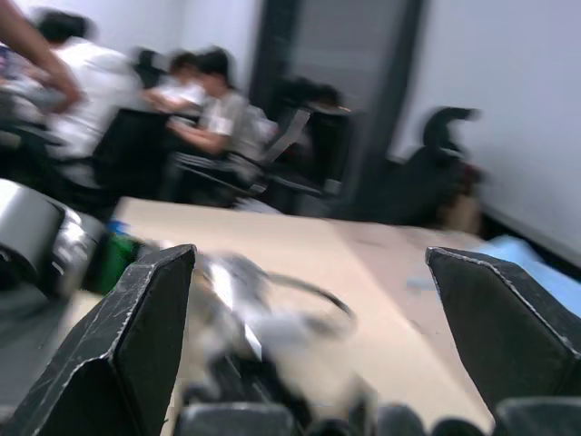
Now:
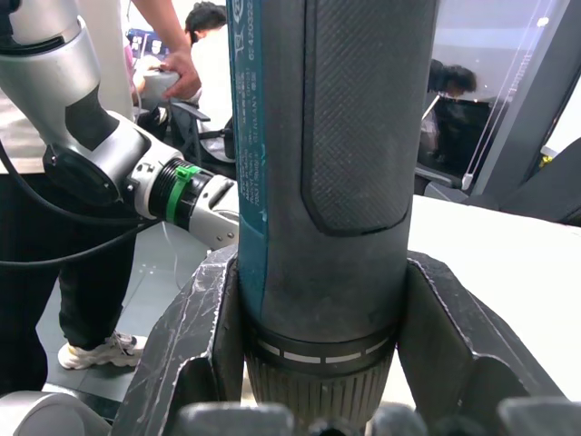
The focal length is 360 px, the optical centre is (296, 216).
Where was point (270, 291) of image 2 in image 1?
moved
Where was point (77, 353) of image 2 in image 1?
out of view
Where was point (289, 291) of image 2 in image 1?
moved
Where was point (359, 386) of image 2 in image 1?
out of view
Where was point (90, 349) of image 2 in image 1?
out of view
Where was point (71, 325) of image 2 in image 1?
out of view
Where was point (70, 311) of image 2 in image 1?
out of view
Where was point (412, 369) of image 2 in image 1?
on the gripper
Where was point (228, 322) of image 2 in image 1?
on the gripper
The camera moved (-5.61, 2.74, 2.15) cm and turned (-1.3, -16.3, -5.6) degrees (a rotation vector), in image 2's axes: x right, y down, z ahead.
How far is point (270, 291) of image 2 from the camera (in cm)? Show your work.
In image 1: it moved, so can't triangulate
Depth: about 7.2 cm
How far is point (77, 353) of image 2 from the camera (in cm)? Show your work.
In image 1: out of view, so can't triangulate
Depth: about 101.2 cm
